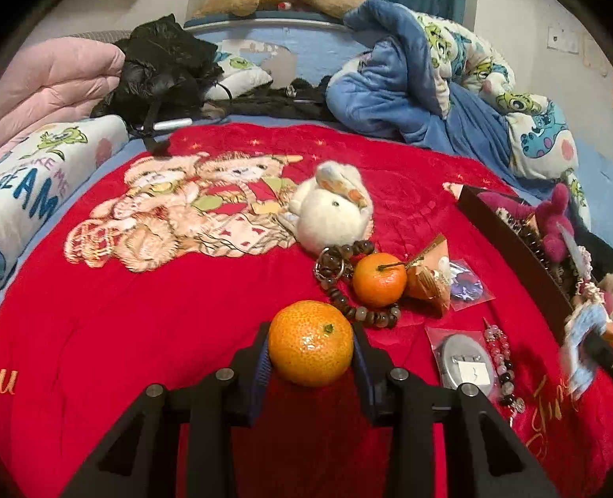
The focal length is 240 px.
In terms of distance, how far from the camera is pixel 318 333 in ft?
0.303

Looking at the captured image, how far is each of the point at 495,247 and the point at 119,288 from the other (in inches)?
16.45

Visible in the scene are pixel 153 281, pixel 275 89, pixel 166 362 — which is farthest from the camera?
pixel 275 89

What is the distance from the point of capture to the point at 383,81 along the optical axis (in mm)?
590

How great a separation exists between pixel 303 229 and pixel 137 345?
14.3cm

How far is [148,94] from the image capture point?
0.494 metres

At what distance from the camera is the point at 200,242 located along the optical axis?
0.628 ft

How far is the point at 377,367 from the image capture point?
0.252 feet

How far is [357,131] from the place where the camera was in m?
0.650

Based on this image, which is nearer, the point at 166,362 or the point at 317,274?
the point at 166,362

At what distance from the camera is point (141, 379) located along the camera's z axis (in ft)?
0.320

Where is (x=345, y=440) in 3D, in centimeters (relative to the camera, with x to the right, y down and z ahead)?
(2.0, 9.5, 9.2)

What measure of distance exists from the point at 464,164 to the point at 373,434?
698mm

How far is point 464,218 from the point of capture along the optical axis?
1.018 ft

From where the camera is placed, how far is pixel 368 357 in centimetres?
8.3

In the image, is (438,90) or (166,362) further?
(438,90)

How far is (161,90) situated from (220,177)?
54.2 centimetres

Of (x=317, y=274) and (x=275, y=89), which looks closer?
(x=317, y=274)

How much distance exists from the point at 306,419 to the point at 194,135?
1.802 feet

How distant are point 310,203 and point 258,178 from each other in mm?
151

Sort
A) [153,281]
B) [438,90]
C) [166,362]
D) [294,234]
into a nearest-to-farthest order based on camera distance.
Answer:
[166,362]
[153,281]
[294,234]
[438,90]

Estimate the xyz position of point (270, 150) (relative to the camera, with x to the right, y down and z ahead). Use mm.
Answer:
(-66, -181, 412)

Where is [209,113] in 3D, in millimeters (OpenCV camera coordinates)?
(-328, -462, 680)
